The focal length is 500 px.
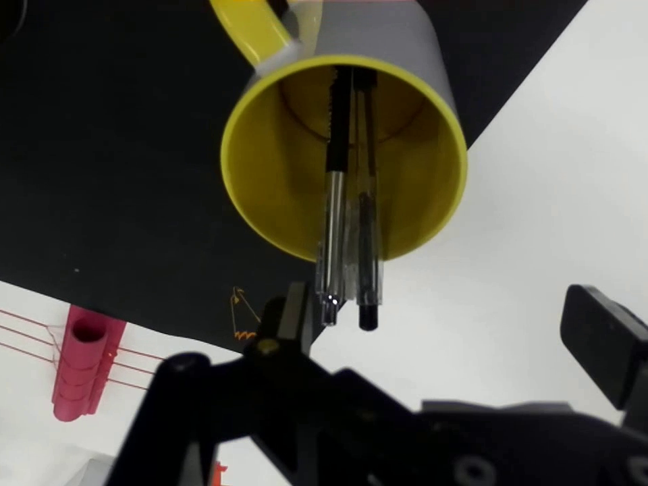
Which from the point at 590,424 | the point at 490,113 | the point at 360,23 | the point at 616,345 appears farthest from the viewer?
the point at 490,113

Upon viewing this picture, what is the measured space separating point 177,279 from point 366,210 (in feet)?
0.73

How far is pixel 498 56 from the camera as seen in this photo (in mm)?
232

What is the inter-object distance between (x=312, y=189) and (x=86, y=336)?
285mm

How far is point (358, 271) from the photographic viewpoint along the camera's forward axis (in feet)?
0.59

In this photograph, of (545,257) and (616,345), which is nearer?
(616,345)

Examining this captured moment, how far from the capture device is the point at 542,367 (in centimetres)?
40.4

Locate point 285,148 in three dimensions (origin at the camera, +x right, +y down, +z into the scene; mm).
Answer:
(-17, -43, 224)

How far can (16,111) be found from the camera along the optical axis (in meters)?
0.28

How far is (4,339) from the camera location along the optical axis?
17.88 inches

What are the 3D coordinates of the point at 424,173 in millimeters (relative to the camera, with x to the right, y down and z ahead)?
(42, -29, 202)

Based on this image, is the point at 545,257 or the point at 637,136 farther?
the point at 545,257

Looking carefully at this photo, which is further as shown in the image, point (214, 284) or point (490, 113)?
point (214, 284)

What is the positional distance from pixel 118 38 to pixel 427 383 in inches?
13.93

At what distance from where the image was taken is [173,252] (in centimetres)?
34.8

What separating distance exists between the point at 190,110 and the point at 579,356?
8.74 inches

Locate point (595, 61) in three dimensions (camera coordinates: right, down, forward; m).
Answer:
(0.131, -0.088, 0.230)

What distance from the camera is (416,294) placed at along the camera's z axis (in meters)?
0.36

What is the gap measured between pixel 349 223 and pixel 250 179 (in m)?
0.04

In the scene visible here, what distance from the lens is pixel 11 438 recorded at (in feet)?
1.99

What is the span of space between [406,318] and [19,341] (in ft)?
1.14

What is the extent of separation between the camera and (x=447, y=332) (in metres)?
0.38

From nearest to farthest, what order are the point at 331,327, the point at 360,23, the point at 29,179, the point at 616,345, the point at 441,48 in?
the point at 616,345
the point at 360,23
the point at 441,48
the point at 29,179
the point at 331,327
